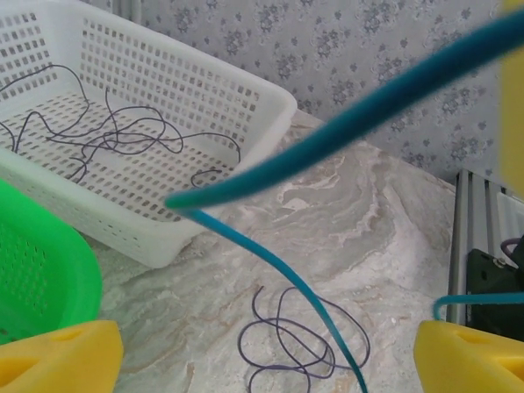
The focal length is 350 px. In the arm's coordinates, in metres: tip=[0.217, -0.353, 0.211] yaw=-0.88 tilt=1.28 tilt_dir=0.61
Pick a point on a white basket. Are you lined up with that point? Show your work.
White basket: pixel (202, 94)
Going straight down, the gripper lands: below the picture
Error right in the picture: about -0.054 m
Error up in the picture: about 0.364 m
Picture right, in the arm's axes = (cos(yaw), sin(yaw)) = (cos(-0.88), sin(-0.88)) = (0.637, -0.771)
Picture up, in the arm's axes = (-sin(yaw), cos(yaw)) = (0.771, 0.637)
Move = error right * picture right + error up * picture up = -0.054 * (0.637, -0.771) + 0.364 * (0.771, 0.637) = (0.246, 0.274) m
New position = tip + move = (0.217, -0.353) + (0.246, 0.274) = (0.463, -0.079) m
Distance to move = sqrt(0.246^2 + 0.274^2) = 0.368 m
Lined up (within 0.02 m)? 0.368 >= 0.02, so no
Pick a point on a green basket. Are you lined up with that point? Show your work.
Green basket: pixel (39, 272)
Going straight down, the gripper lands: below the picture
Error right in the picture: about -0.124 m
Error up in the picture: about 0.092 m
Picture right, in the arm's axes = (cos(yaw), sin(yaw)) = (cos(-0.88), sin(-0.88)) = (0.637, -0.771)
Picture up, in the arm's axes = (-sin(yaw), cos(yaw)) = (0.771, 0.637)
Move = error right * picture right + error up * picture up = -0.124 * (0.637, -0.771) + 0.092 * (0.771, 0.637) = (-0.008, 0.154) m
New position = tip + move = (0.217, -0.353) + (-0.008, 0.154) = (0.209, -0.199) m
Distance to move = sqrt((-0.008)^2 + 0.154^2) = 0.154 m
Lined up (within 0.02 m)? 0.154 >= 0.02, so no
